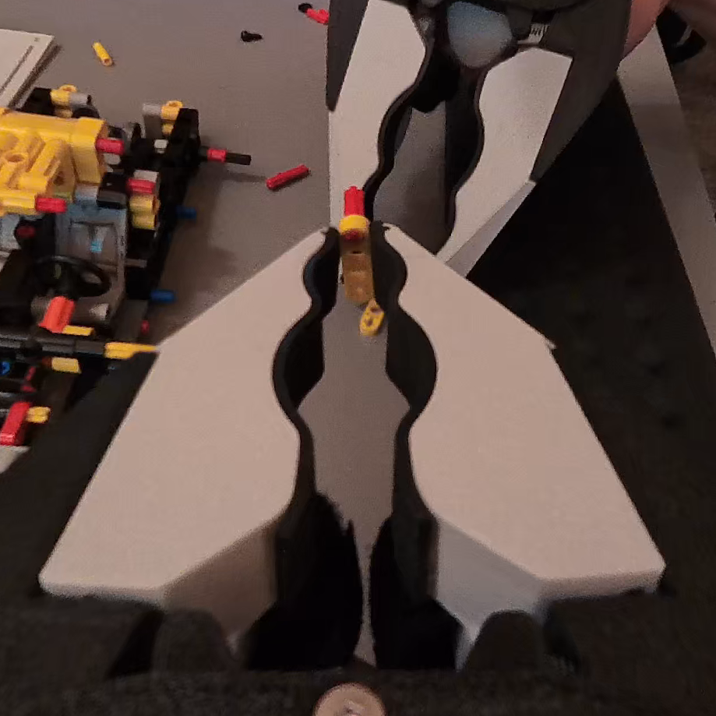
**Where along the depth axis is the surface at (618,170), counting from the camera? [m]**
It's roughly 0.294 metres from the lens.

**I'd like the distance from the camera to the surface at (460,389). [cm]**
I'd say 8.9 centimetres.

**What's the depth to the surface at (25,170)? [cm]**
Maybe 19.0 centimetres.

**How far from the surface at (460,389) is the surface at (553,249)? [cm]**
About 19.3 centimetres.

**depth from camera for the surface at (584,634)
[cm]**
Looks like 6.3 centimetres.

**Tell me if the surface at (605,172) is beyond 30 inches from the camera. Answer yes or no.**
no

